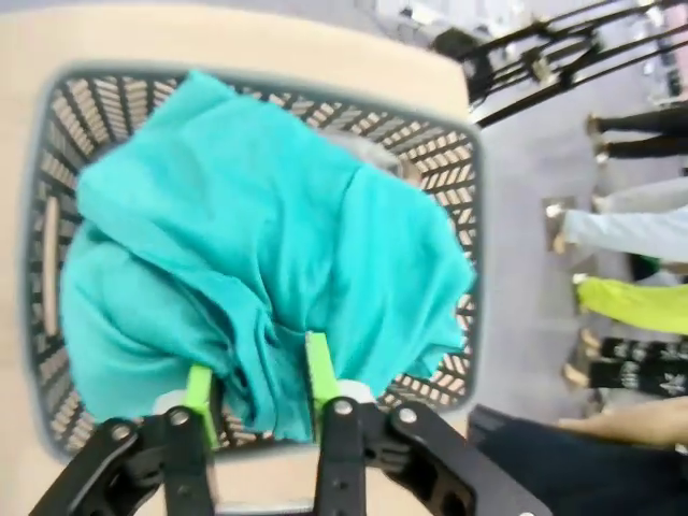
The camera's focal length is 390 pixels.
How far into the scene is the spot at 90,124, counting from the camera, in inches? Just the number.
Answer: 8.9
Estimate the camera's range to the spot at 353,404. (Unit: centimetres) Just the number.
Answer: 10.1
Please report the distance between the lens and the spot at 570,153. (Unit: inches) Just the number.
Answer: 77.8
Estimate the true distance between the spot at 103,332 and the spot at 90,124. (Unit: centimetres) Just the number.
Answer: 19.4
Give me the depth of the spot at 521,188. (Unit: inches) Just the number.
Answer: 69.3
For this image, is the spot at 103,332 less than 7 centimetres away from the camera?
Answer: no
